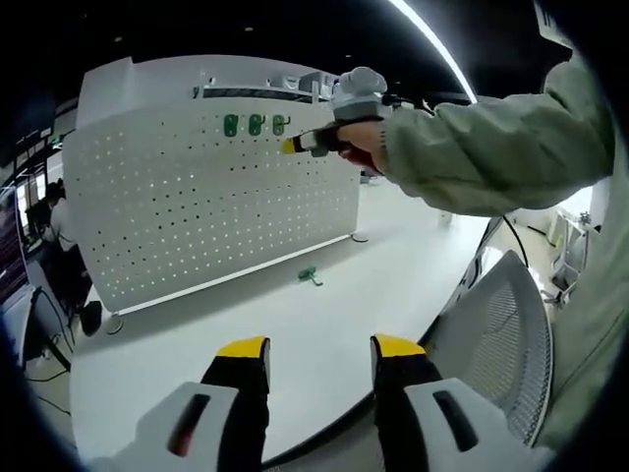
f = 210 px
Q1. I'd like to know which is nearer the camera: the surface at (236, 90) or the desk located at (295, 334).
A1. The desk located at (295, 334).

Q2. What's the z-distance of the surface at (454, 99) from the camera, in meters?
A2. About 3.316 m.

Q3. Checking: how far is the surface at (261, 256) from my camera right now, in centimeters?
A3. About 46.2 cm.

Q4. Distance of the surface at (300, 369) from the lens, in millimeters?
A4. About 244 mm.

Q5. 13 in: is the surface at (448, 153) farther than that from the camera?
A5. Nope.

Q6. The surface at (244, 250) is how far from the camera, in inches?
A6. About 16.8 in.

